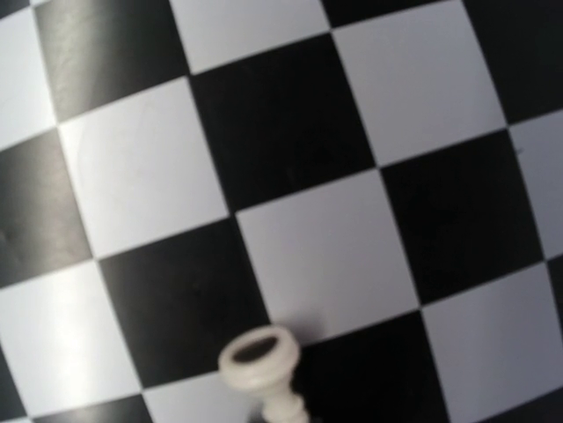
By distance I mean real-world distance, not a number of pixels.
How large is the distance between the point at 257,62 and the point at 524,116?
0.061 metres

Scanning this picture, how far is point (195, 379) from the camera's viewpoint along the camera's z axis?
9.5cm

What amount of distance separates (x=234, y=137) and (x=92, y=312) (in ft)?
0.165

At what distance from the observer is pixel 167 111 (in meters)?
0.095

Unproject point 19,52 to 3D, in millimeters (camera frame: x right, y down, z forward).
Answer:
(-62, -38, 95)

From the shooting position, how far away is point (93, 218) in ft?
0.312

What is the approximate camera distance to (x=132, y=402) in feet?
0.313

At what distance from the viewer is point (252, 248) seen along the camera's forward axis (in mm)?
94

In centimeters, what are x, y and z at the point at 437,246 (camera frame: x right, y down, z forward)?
(3.5, 0.7, 9.3)

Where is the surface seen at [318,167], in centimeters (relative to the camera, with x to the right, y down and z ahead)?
(0.9, -0.9, 9.4)

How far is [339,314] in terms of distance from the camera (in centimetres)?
9.4

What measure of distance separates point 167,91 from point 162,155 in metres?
0.014

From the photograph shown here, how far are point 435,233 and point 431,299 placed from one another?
1.4cm

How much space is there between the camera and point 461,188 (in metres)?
0.093

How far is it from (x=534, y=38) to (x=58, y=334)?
0.427 feet

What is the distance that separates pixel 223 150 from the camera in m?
0.094

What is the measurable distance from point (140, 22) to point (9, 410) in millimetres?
98

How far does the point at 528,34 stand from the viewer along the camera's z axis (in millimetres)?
93
